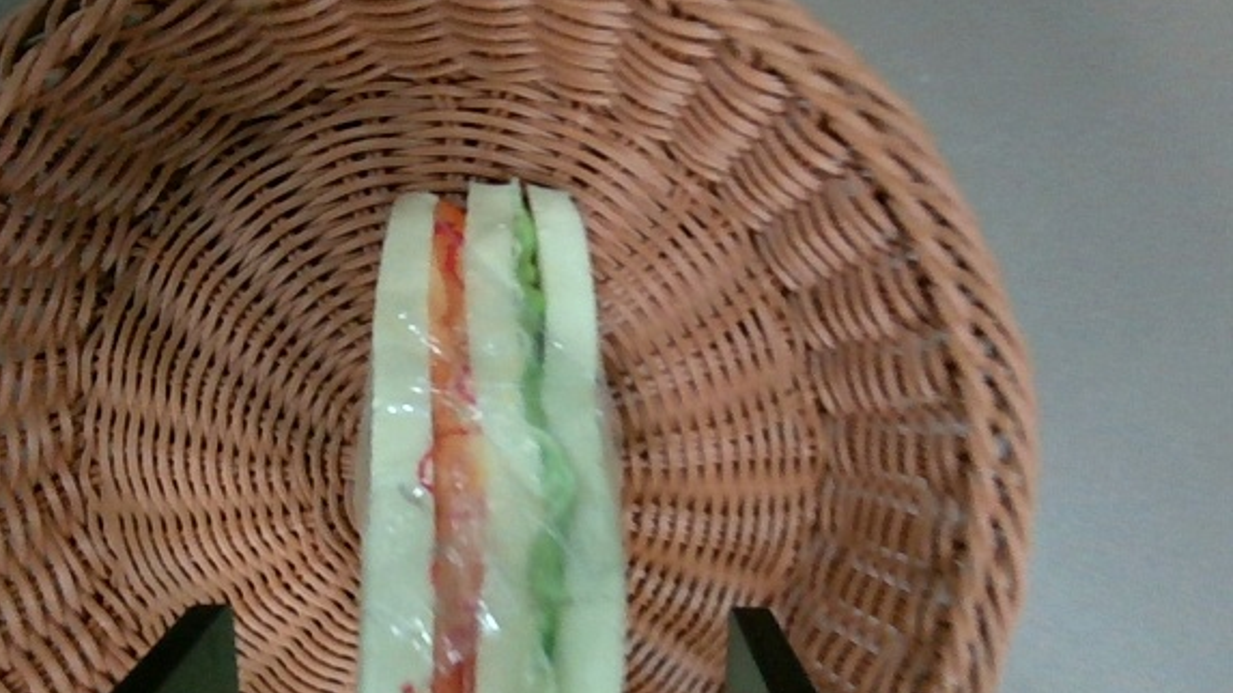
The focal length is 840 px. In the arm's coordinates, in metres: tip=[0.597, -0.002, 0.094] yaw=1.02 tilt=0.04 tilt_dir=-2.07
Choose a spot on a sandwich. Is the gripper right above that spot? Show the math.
Sandwich: pixel (493, 556)
Going straight down, the gripper lands at: (488, 618)
Offset right in the image ≈ 0.002 m
Offset up in the image ≈ 0.018 m
Image right, in the arm's axes = (cos(yaw), sin(yaw)) = (cos(1.02), sin(1.02)) = (0.523, 0.852)
Image up, in the arm's axes = (-sin(yaw), cos(yaw)) = (-0.852, 0.523)
Move = offset right · image right + offset up · image up = 0.002 · (0.523, 0.852) + 0.018 · (-0.852, 0.523) = (-0.014, 0.011) m
Target = tip + move = (0.597, -0.002) + (-0.014, 0.011) = (0.583, 0.009) m
Distance to move = √((-0.014)² + 0.011²) = 0.018 m
Lined up (within 0.02 m)? 0.018 < 0.02, so yes
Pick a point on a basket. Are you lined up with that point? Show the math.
Basket: pixel (117, 274)
Going straight down, the gripper lands at: (488, 618)
Offset right in the image ≈ -0.111 m
Offset up in the image ≈ 0.063 m
Image right, in the arm's axes = (cos(yaw), sin(yaw)) = (cos(1.02), sin(1.02)) = (0.523, 0.852)
Image up, in the arm's axes = (-sin(yaw), cos(yaw)) = (-0.852, 0.523)
Move = offset right · image right + offset up · image up = -0.111 · (0.523, 0.852) + 0.063 · (-0.852, 0.523) = (-0.112, -0.062) m
Target = tip + move = (0.597, -0.002) + (-0.112, -0.062) = (0.485, -0.064) m
Distance to move = √((-0.112)² + (-0.062)²) = 0.128 m
Lined up (within 0.02 m)? 0.128 ≥ 0.02, so no
